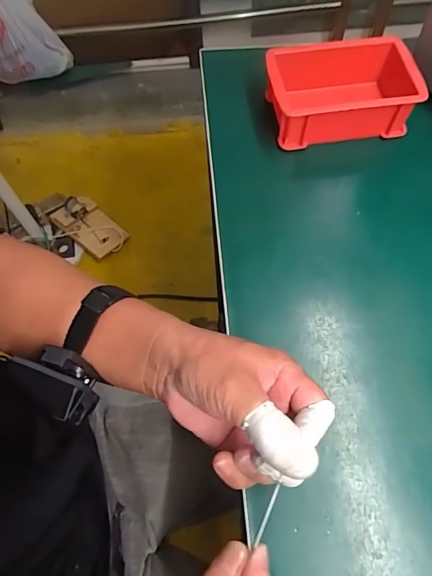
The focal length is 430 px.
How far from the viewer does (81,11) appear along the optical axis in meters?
1.280

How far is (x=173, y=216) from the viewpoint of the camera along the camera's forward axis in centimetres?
147.7

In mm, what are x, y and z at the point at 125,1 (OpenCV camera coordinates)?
(-267, -844, 1282)

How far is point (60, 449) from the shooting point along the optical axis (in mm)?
395

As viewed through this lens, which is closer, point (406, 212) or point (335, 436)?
point (335, 436)

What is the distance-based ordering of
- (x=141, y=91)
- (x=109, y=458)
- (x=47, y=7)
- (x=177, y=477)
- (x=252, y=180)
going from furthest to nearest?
1. (x=141, y=91)
2. (x=47, y=7)
3. (x=177, y=477)
4. (x=109, y=458)
5. (x=252, y=180)

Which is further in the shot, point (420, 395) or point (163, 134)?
point (163, 134)

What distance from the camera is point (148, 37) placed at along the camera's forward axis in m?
1.368

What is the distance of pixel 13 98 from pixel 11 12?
379mm

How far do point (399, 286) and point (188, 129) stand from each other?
1359mm

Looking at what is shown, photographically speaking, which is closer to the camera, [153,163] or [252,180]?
[252,180]

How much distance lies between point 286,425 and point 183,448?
0.997 feet

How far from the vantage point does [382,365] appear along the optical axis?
353 millimetres

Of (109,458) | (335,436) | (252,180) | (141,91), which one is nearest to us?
(335,436)

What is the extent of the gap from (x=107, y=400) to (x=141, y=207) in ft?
3.567

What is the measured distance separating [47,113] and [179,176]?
21.65 inches

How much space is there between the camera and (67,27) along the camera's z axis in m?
1.329

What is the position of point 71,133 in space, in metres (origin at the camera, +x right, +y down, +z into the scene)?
(-0.534, -0.568, 1.606)

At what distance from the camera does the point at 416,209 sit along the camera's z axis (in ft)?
1.381

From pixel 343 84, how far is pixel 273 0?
108.1cm

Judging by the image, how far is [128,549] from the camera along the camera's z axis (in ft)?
1.424

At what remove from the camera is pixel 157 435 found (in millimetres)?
510

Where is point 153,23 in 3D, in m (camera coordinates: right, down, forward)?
(-0.189, -0.810, 1.330)
